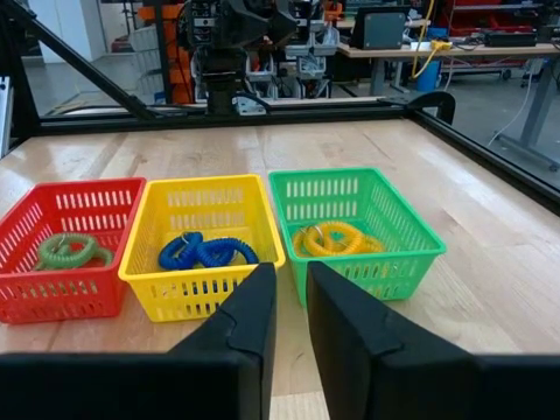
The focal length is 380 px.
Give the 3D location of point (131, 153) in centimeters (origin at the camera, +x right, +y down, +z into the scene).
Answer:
(-23.4, -8.9, 57.8)

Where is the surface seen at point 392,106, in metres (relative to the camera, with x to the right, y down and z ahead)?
(0.213, -0.197, 0.741)

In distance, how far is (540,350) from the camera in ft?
0.861

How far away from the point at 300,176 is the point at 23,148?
0.503 metres

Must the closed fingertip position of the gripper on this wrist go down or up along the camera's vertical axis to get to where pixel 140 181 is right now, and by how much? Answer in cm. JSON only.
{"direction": "up", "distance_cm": 4.8}

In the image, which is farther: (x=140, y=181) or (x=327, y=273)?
(x=140, y=181)

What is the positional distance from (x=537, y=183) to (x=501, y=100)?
4.096 m

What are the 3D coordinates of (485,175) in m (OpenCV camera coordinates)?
(0.267, -0.045, 0.512)

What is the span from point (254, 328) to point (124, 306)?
256 mm

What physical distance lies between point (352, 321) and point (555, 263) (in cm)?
36.1

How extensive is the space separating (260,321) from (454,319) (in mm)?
261

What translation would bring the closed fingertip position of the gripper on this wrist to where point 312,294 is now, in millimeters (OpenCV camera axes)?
(5, 1, -16)

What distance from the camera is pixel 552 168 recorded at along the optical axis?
2.591 meters

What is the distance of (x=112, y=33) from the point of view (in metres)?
4.467

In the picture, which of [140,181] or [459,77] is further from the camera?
[459,77]

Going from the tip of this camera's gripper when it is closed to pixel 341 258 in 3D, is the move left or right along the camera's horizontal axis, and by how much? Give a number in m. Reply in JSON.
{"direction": "right", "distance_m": 0.038}

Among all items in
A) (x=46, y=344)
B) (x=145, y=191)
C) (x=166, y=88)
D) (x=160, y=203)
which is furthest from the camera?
(x=166, y=88)

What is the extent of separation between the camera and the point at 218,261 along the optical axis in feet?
0.996

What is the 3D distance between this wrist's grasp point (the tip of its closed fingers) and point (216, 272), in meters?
0.141

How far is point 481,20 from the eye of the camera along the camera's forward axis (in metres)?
3.673

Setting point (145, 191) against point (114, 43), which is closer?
point (145, 191)

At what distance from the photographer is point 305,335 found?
272 mm

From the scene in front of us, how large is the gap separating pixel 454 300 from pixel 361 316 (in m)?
0.267

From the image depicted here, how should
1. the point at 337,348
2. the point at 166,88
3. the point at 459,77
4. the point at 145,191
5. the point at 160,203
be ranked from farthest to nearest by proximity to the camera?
the point at 459,77
the point at 166,88
the point at 160,203
the point at 145,191
the point at 337,348

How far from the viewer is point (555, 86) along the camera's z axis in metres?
2.616

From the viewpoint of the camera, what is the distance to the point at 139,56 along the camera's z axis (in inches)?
97.18

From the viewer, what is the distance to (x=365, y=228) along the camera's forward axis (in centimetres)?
38.8
